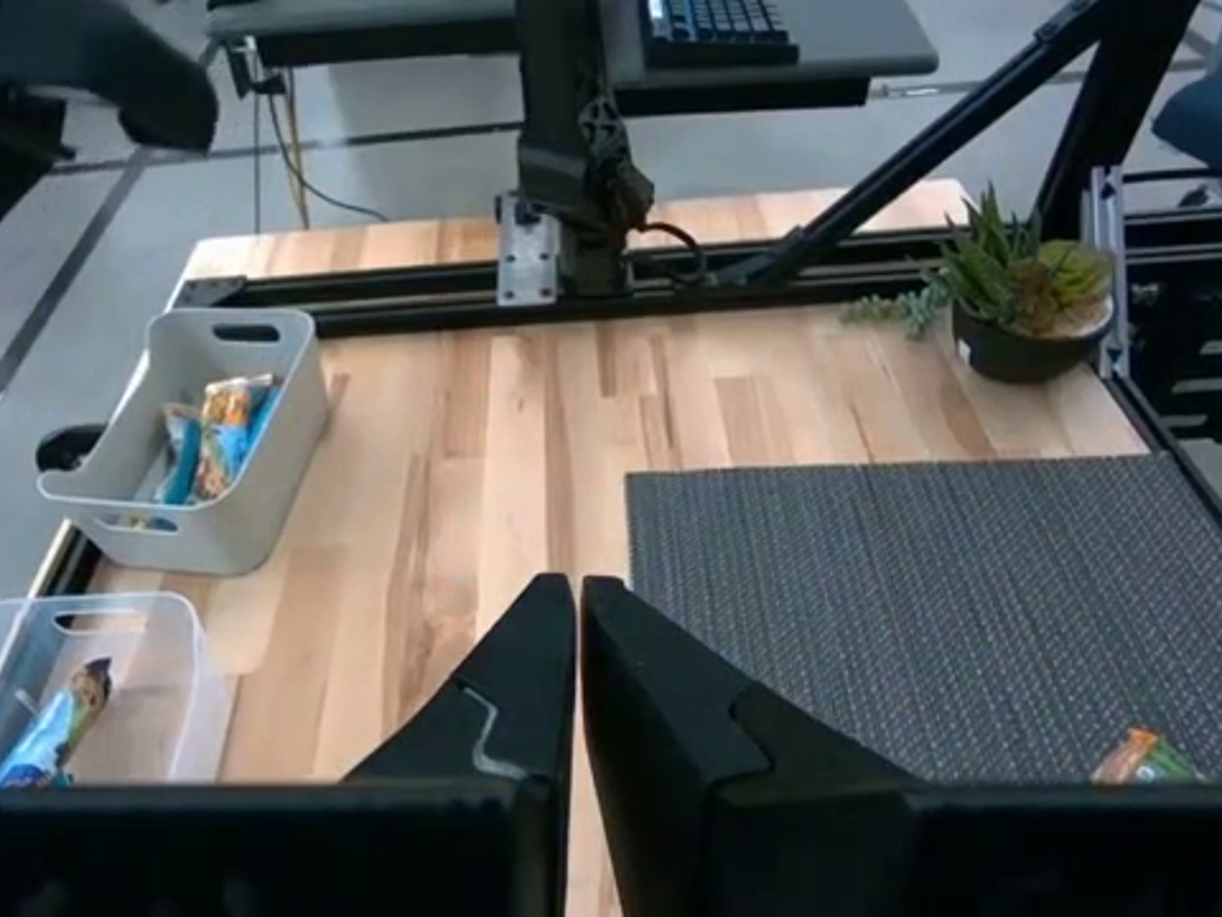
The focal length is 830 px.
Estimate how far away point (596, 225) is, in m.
0.647
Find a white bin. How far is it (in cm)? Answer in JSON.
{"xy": [212, 345], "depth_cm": 65.5}
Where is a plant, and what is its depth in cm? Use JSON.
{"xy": [1019, 281], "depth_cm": 55.7}
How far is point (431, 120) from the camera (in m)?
2.889
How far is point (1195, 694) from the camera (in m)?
0.431
